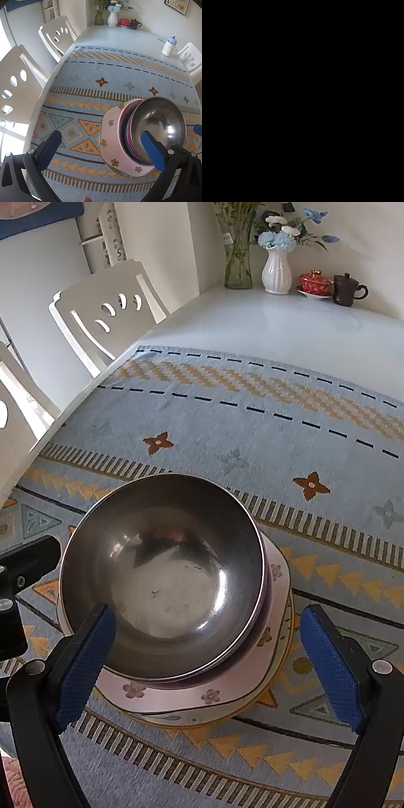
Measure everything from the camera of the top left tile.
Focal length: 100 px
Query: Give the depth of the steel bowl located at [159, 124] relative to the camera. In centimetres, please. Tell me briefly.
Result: Roughly 15.8 cm from the viewpoint.
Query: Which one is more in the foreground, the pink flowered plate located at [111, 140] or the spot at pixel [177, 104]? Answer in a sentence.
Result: I'd say the pink flowered plate located at [111, 140].
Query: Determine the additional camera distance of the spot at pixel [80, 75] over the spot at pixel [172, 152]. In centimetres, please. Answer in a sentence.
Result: My estimate is 28.1 cm.
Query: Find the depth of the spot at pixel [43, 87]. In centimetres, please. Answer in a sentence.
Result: I'd estimate 42.6 cm.
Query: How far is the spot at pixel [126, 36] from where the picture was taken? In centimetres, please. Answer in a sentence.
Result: Its depth is about 55.6 cm.
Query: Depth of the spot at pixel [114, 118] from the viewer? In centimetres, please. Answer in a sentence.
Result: Its depth is about 21.6 cm.
